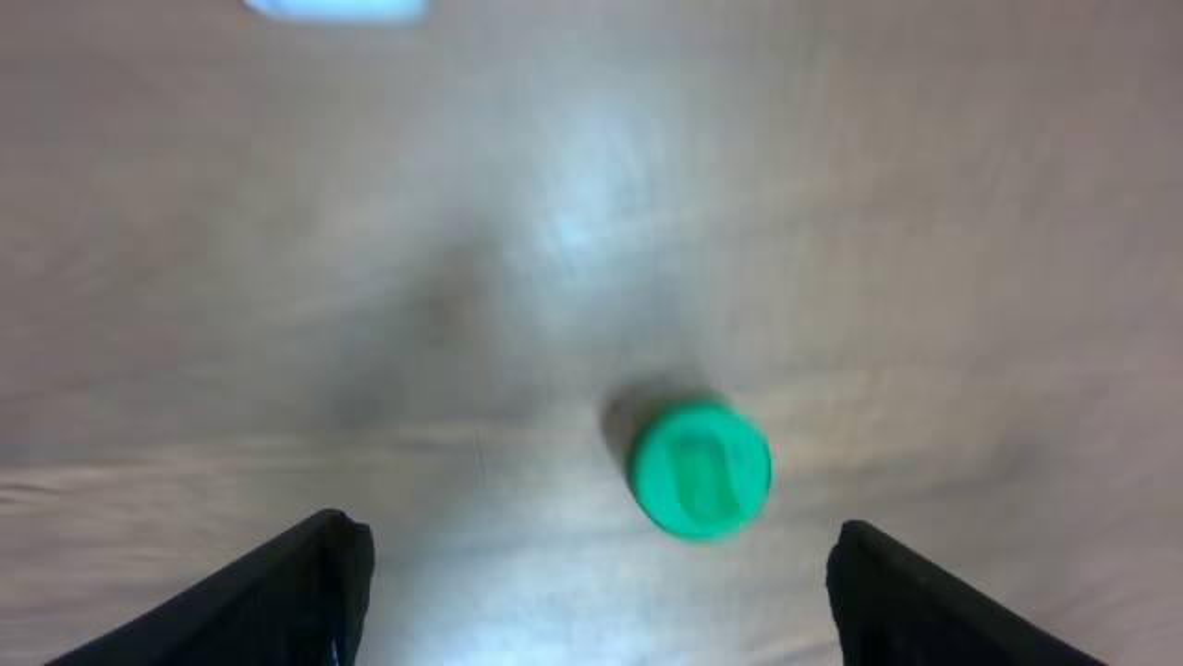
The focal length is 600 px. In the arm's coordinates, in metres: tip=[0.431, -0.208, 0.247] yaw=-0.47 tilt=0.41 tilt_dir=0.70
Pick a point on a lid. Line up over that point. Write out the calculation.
Lid: at (699, 465)
Spot straight below the gripper: (517, 360)
Gap right in the picture ≈ 0.080 m
Gap up in the picture ≈ -0.039 m
Picture right, in the arm's axes = (cos(yaw), sin(yaw)) = (cos(-0.47), sin(-0.47)) = (0.892, -0.453)
Picture up, in the arm's axes = (-sin(yaw), cos(yaw)) = (0.453, 0.892)
Move = gap right × picture right + gap up × picture up = 0.080 × (0.892, -0.453) + (-0.039) × (0.453, 0.892) = (0.054, -0.071) m
Target = tip + move = (0.431, -0.208) + (0.054, -0.071) = (0.485, -0.279) m
Length of the move = √(0.054² + (-0.071)²) = 0.089 m
Lined up before moving (within 0.02 m)? 0.089 ≥ 0.02, so no
